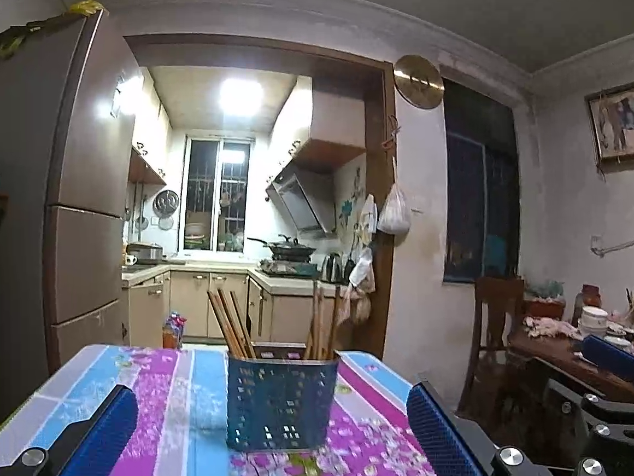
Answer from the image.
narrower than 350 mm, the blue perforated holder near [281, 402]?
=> Yes.
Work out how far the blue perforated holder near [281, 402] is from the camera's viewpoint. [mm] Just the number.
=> 418
